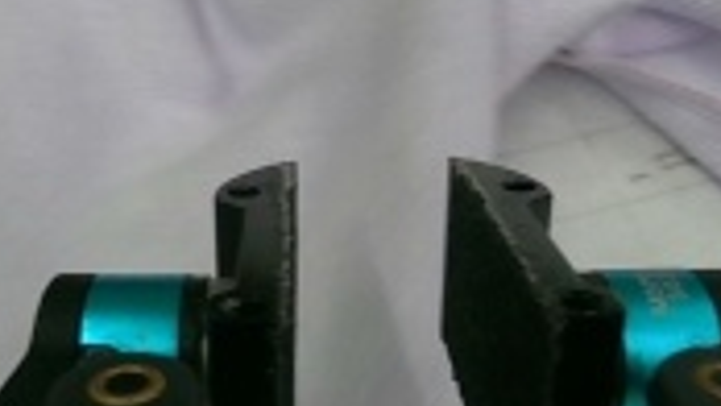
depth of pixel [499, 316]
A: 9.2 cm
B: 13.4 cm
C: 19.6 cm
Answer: A: 9.2 cm
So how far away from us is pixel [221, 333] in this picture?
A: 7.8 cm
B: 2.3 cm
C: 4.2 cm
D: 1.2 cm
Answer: A: 7.8 cm
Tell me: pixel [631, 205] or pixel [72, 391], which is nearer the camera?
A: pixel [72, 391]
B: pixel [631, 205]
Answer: A: pixel [72, 391]
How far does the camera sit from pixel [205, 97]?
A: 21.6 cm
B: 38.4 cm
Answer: A: 21.6 cm
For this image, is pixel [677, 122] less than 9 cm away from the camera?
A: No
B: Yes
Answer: A: No
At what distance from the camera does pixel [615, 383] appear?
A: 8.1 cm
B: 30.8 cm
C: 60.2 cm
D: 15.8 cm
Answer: A: 8.1 cm
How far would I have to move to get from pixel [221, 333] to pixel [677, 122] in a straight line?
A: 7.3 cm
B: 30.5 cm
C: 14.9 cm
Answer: C: 14.9 cm
